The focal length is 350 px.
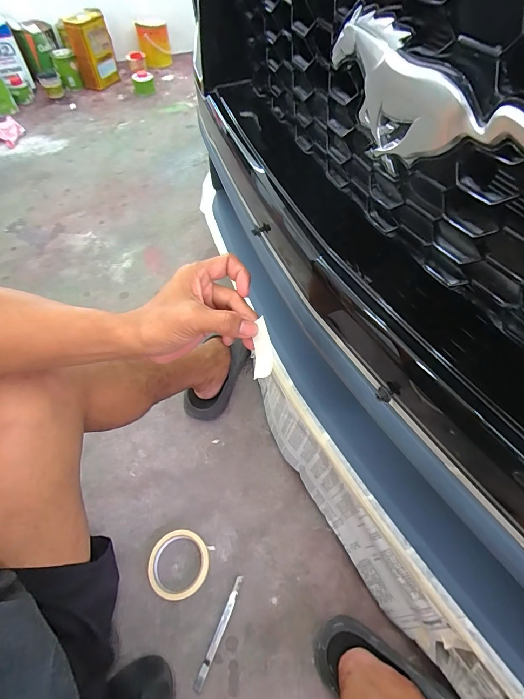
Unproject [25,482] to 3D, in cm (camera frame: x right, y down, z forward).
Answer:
(-25.2, 14.1, 36.7)

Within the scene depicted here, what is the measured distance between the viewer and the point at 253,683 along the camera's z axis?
49.5 centimetres

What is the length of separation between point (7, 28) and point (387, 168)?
1.962 meters

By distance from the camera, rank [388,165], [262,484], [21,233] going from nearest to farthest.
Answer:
1. [388,165]
2. [262,484]
3. [21,233]

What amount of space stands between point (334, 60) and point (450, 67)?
0.108 metres

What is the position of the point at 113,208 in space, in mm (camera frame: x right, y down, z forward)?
(-477, -453, 1106)

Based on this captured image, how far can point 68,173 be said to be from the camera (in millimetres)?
1220

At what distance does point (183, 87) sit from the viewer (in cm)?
153.1

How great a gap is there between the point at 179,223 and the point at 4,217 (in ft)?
1.820

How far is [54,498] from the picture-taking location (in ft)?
1.303

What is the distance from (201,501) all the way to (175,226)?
793 mm

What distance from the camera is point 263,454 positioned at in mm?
677

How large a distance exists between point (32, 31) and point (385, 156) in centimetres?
208.8

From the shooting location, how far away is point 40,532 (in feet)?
1.268

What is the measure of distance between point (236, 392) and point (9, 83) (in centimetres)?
176.7

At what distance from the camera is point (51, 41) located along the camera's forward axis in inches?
58.51

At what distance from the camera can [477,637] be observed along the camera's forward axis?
36.9 centimetres

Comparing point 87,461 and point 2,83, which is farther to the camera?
point 2,83

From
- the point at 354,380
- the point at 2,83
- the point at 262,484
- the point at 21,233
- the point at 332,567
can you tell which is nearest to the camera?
the point at 354,380

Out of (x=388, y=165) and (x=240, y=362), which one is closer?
(x=388, y=165)

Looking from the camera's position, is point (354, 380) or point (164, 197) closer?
point (354, 380)

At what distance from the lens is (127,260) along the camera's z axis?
971 millimetres

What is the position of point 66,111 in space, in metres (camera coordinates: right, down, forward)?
(-0.813, -0.990, 1.432)
